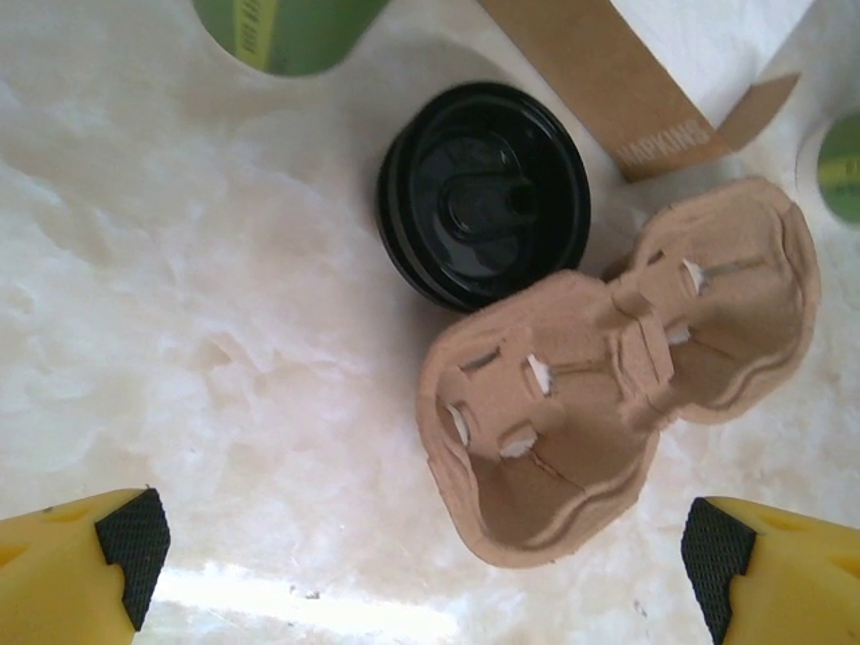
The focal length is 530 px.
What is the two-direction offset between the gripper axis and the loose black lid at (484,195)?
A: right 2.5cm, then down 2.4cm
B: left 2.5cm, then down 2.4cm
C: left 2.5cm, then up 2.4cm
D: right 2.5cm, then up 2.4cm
D
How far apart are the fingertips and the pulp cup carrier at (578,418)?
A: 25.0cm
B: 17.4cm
B
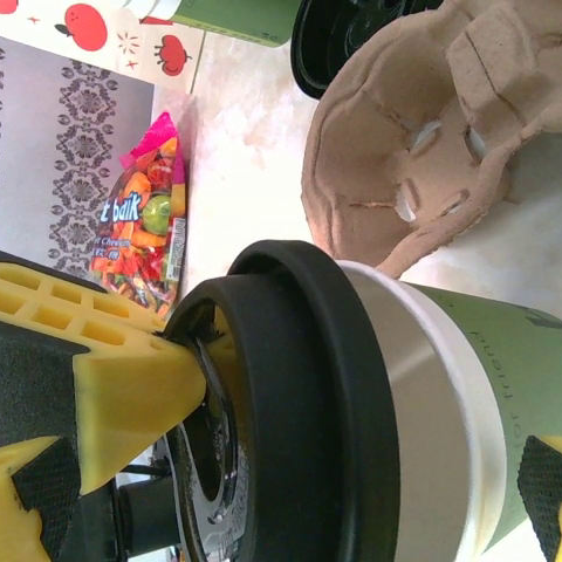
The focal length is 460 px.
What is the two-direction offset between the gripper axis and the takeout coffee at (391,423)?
right 1.5cm, then up 1.8cm
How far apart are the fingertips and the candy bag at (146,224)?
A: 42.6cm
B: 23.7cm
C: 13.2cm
A
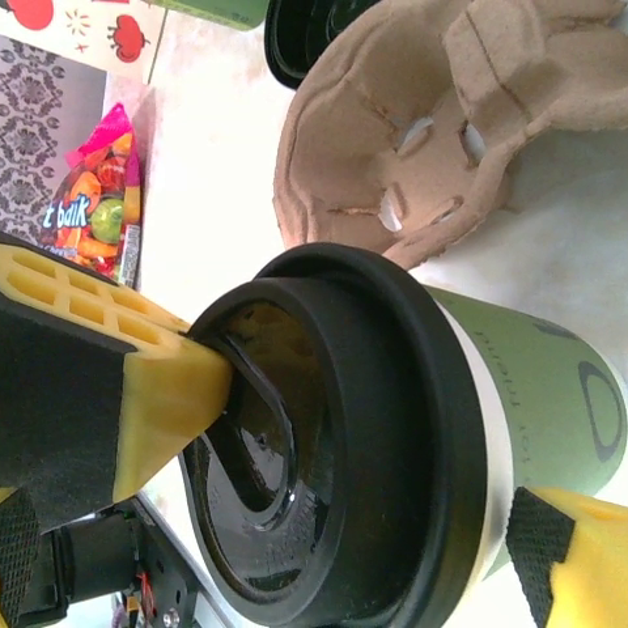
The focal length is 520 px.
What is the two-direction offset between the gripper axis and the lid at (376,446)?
right 1.6cm, then up 1.7cm
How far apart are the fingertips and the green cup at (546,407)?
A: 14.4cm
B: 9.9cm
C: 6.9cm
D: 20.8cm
C
